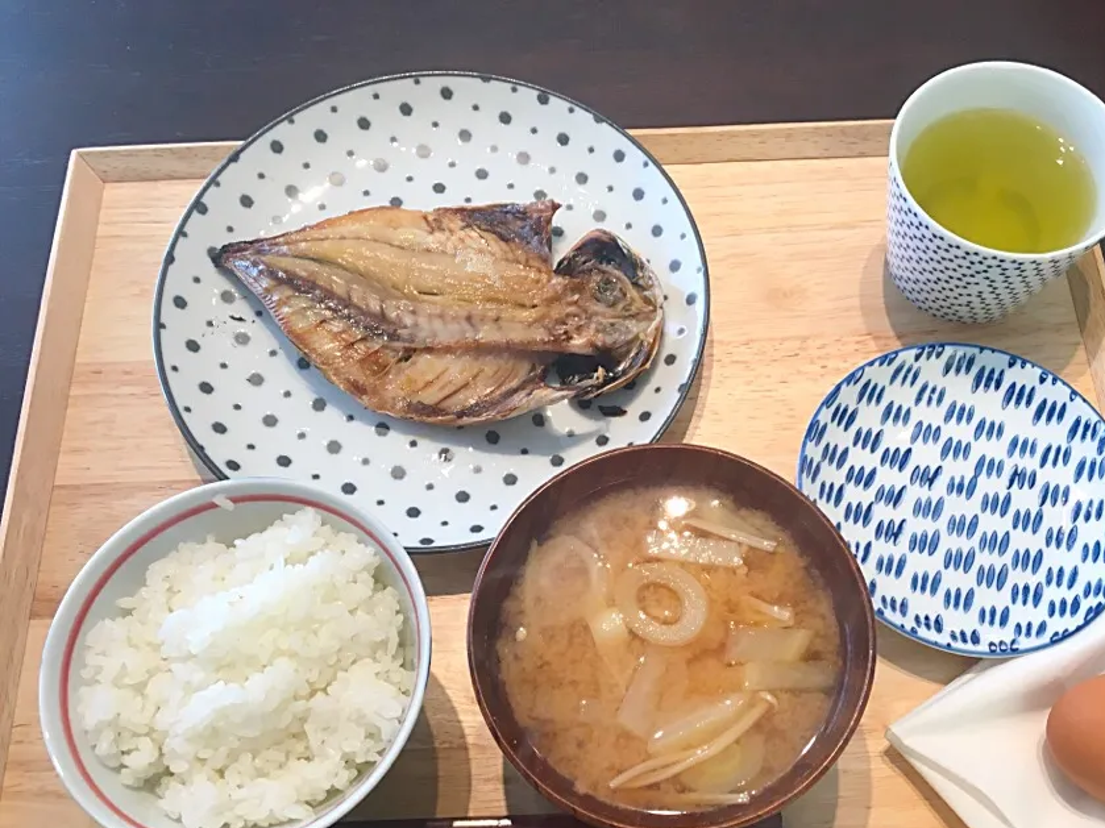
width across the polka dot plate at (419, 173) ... 19 centimetres
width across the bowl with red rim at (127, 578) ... 11 centimetres
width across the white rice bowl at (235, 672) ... 11 centimetres
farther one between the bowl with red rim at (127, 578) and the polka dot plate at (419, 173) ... the polka dot plate
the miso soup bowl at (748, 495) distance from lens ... 40 centimetres
